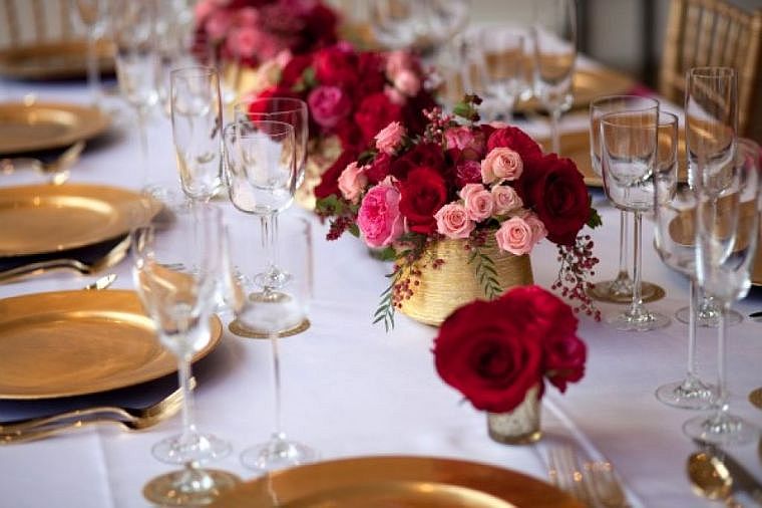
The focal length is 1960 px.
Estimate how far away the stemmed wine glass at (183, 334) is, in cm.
170.9
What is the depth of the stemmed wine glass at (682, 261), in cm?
182.0
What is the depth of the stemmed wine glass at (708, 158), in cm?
211.6
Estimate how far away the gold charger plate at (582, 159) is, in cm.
267.0
